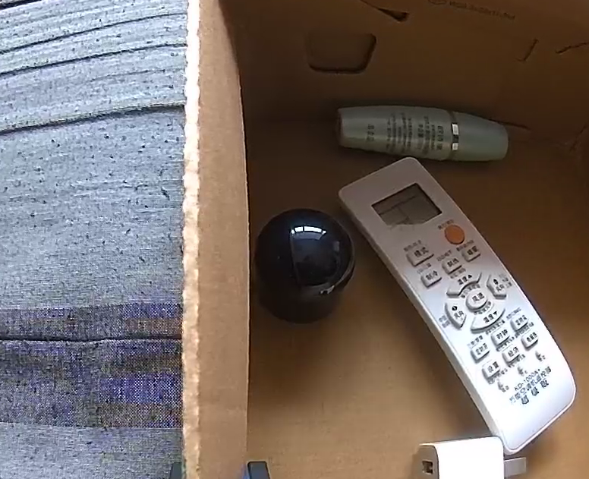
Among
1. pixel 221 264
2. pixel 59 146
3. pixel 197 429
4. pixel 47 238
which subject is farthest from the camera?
pixel 59 146

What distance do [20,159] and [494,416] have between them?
0.849ft

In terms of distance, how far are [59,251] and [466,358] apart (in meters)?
0.186

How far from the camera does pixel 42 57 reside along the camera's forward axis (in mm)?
252

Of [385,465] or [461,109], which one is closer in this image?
[385,465]

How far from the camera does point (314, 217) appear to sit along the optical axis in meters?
0.178

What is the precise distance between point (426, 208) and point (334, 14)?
0.093 metres

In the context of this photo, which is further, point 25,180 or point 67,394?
point 25,180

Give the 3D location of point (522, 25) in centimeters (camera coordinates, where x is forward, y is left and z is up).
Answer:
(17.8, -10.4, 10.2)

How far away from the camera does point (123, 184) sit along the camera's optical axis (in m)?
0.217

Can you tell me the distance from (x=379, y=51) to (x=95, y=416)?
0.203m

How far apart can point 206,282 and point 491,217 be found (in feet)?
0.590

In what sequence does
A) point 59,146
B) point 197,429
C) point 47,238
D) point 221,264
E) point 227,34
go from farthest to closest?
point 59,146 > point 47,238 > point 227,34 > point 221,264 > point 197,429

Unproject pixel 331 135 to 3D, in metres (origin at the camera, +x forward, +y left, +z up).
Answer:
(0.233, -0.019, 0.053)

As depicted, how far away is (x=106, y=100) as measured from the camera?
23.9cm

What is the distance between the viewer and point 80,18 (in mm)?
268

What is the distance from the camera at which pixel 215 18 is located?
13.6cm

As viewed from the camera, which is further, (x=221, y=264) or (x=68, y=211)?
(x=68, y=211)

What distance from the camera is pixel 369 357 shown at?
0.632 feet

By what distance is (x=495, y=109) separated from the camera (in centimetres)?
23.3

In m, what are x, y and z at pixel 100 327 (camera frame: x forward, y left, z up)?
(0.188, 0.084, -0.036)

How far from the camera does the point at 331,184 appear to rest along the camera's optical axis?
22.2 centimetres

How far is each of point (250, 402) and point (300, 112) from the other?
0.142 metres
